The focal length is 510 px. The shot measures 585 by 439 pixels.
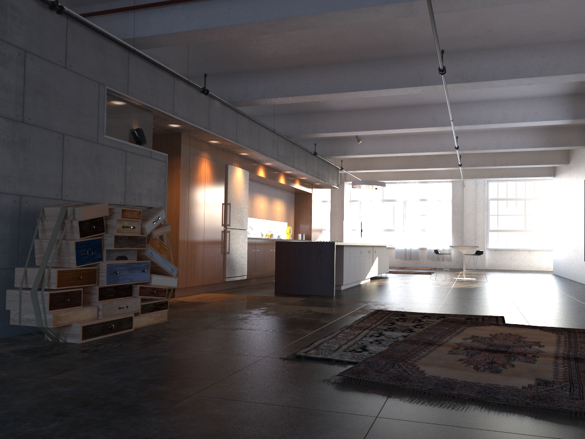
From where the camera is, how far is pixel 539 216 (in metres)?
20.9

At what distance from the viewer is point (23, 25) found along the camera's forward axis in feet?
15.9

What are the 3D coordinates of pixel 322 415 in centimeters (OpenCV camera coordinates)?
(5, 97, 267)

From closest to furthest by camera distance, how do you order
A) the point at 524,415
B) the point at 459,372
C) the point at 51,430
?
the point at 51,430 < the point at 524,415 < the point at 459,372

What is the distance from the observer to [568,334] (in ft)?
16.9

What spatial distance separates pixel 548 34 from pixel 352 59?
2.94 metres

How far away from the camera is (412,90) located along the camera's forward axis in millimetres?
8333

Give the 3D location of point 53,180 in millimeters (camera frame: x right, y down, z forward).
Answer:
(-2677, -515, 5195)

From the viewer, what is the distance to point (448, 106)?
27.8 ft

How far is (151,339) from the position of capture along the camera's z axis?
4.68m

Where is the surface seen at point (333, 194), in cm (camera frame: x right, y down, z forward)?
(80, -147, 2040)

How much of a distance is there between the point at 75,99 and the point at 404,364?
14.5 feet

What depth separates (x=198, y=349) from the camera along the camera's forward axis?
428cm

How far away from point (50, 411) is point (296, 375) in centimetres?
150

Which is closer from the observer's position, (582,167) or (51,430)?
(51,430)

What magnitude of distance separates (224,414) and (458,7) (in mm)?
4801

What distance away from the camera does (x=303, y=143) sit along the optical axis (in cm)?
1486

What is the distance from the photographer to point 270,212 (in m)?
13.4

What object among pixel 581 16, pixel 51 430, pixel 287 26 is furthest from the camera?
pixel 581 16

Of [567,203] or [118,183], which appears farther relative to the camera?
[567,203]

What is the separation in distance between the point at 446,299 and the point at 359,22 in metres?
4.89

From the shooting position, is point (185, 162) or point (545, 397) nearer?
point (545, 397)

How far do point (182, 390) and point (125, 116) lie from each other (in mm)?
4416
